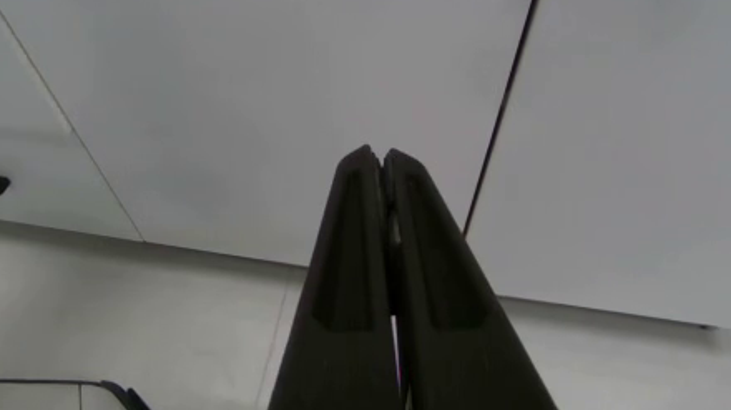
In camera coordinates, the surface at (95, 67) has a depth of 17.5 in.
The camera is separated from the surface at (85, 319) by 29.4 in.
Relative to the camera, the surface at (495, 195) sits at a depth of 20.0 in.
